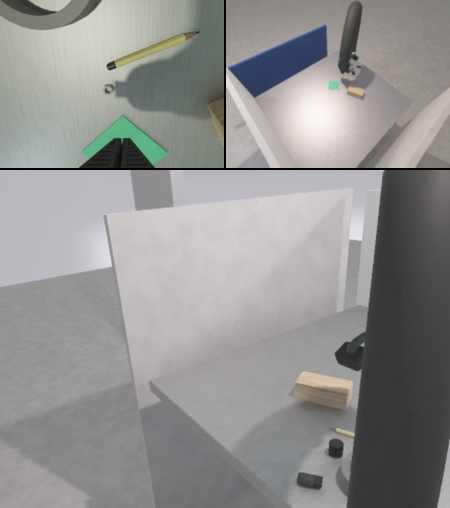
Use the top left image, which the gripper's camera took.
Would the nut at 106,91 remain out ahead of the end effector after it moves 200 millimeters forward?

no

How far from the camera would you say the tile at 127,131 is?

approximately 206 millimeters

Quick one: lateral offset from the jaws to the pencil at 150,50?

right by 22 millimeters

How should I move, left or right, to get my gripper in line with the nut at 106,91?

left

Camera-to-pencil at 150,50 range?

approximately 162 millimeters

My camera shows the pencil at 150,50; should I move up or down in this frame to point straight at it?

up

